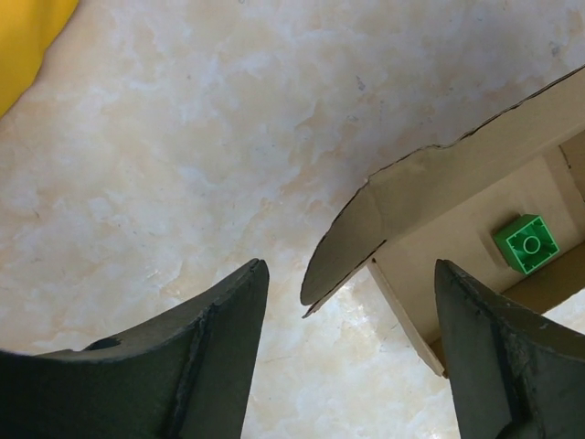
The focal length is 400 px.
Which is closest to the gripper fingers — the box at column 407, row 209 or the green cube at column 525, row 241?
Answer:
box
